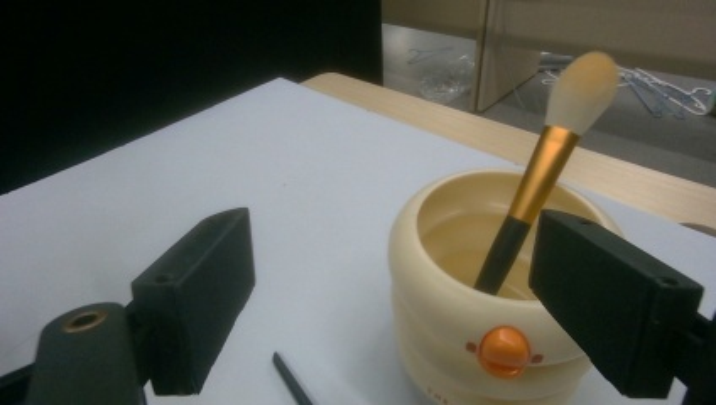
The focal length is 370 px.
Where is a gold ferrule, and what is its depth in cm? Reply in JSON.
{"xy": [558, 140], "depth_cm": 16.3}
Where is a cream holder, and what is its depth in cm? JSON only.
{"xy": [466, 368], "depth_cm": 15.2}
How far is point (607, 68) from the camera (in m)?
0.153
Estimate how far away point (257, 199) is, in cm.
34.9
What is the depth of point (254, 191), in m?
0.360
